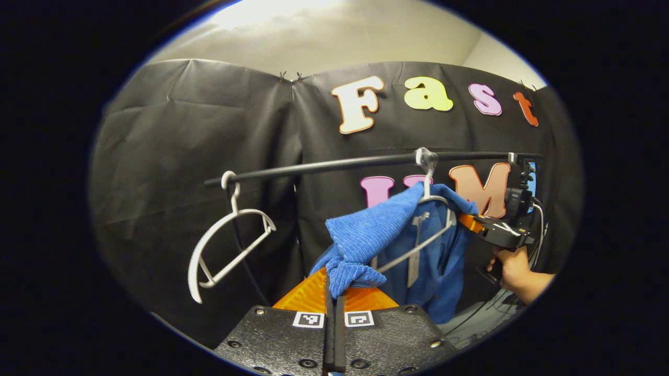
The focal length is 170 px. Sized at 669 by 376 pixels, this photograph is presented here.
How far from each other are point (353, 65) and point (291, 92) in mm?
396

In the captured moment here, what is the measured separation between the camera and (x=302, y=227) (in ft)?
2.677

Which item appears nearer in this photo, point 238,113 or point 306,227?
point 238,113

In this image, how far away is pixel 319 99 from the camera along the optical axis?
76.2 cm

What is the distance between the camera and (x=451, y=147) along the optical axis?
1.728ft

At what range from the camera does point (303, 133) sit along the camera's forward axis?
0.782 metres

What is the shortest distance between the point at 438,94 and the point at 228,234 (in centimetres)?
103.5

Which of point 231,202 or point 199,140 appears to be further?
point 199,140

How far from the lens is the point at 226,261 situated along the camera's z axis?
417mm

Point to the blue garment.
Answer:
(397, 230)

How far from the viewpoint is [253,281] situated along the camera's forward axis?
29.8 cm

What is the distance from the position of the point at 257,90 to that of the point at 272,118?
0.617ft

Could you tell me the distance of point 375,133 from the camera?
662 millimetres

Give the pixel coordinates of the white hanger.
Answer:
(418, 248)

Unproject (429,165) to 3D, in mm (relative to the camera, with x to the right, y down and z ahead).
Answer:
(162, -47, 248)

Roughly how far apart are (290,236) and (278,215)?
156 millimetres

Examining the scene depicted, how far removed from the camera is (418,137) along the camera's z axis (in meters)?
0.583

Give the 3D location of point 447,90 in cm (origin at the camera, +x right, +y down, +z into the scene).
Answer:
(51.7, -52.0, 49.4)

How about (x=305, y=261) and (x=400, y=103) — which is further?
(x=305, y=261)
